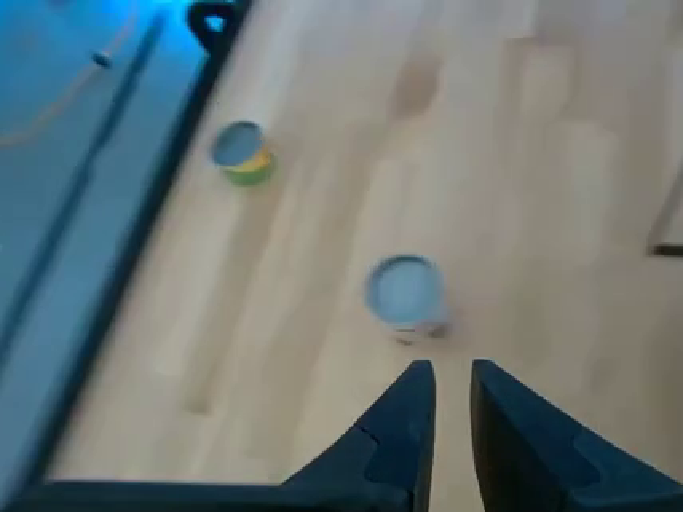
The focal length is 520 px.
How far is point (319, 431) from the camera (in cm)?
45.1
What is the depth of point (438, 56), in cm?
59.2
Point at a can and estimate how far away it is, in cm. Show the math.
Pixel: (404, 292)
Edges: (368, 305), (442, 292)
Apparent span = sqrt((442 - 368)^2 + (305 - 292)^2) = 75 px
Physical span ≈ 6.2 cm
Depth = focal length * physical span / apparent span = 520 * 6.2 / 75 = 43.0 cm
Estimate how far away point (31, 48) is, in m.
2.378
